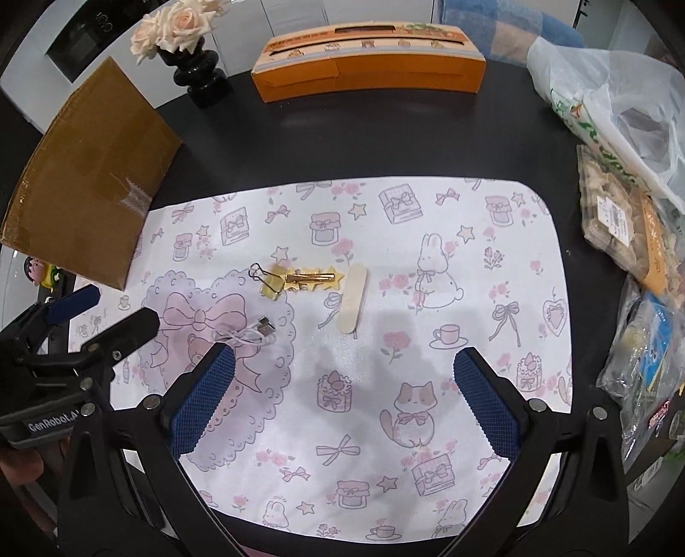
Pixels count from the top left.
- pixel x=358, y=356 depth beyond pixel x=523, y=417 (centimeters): 17.9
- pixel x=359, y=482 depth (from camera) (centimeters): 20.8
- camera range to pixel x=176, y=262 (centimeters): 29.9
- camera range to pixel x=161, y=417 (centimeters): 6.1
